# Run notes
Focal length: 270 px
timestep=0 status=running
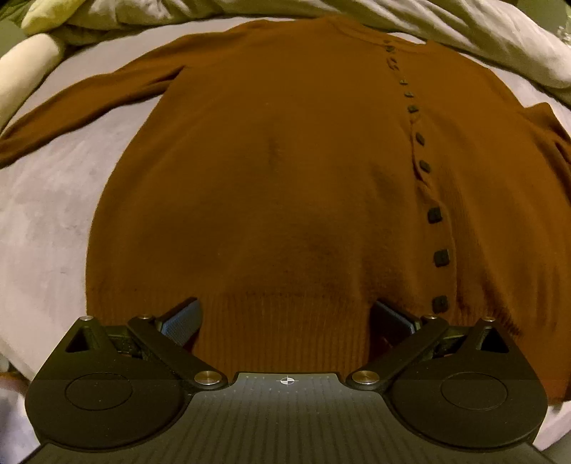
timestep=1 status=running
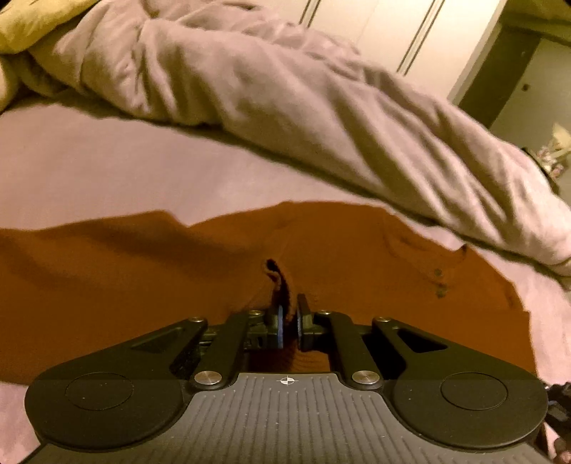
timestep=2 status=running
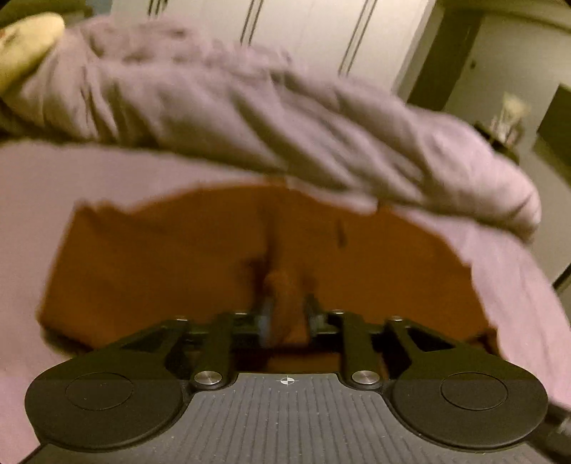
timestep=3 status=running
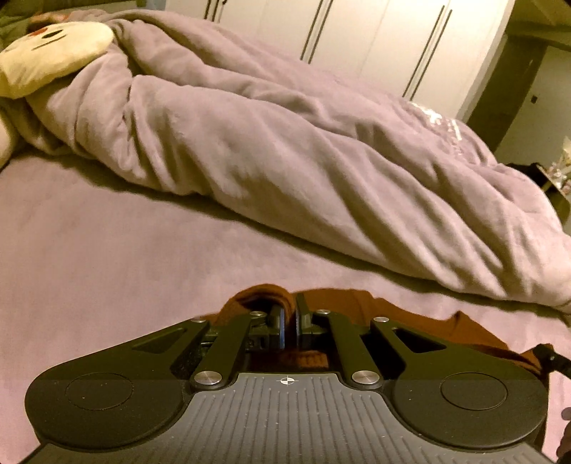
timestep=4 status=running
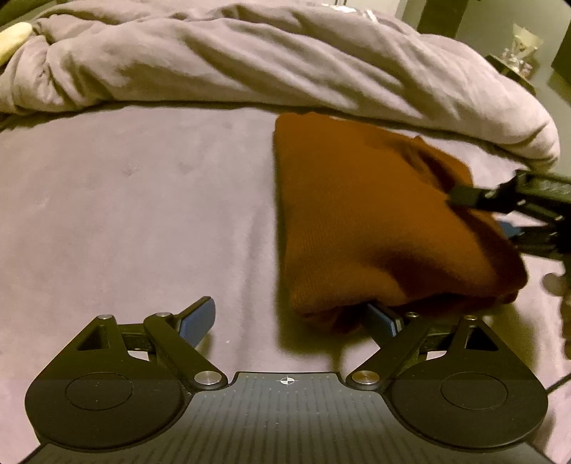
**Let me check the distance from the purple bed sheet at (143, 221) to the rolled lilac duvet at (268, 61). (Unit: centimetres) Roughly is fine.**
approx. 27cm

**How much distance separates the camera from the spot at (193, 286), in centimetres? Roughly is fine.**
approx. 19cm

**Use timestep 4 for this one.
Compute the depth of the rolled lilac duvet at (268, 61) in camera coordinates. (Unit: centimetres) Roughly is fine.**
approx. 32cm

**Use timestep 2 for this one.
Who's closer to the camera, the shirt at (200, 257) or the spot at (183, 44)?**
the shirt at (200, 257)

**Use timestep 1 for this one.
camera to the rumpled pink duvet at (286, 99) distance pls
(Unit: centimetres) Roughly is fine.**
approx. 32cm

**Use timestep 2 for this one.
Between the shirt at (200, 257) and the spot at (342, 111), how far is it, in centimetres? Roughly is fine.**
approx. 36cm

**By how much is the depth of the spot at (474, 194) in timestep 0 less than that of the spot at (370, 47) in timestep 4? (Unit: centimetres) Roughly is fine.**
17cm

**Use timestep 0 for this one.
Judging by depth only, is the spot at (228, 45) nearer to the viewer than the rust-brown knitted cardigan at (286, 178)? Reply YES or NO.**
NO

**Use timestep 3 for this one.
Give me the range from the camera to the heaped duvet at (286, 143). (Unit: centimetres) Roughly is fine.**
approx. 32cm

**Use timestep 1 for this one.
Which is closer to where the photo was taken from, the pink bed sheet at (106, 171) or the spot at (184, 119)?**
the pink bed sheet at (106, 171)

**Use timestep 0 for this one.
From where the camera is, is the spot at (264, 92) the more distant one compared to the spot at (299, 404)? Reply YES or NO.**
YES

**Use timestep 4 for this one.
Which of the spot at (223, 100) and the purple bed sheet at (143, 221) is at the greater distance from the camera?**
the spot at (223, 100)

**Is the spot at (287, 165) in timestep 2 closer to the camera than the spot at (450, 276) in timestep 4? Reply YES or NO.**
NO

